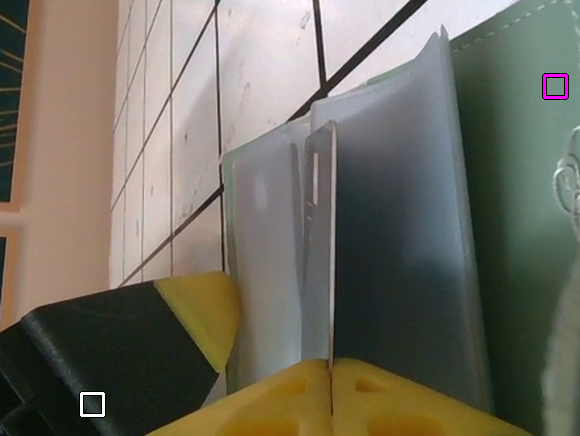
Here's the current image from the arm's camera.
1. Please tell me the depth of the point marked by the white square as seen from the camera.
14.3 cm from the camera.
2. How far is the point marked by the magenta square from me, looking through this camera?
The depth is 8.0 cm.
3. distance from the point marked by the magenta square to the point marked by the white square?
Looks like 13.5 cm.
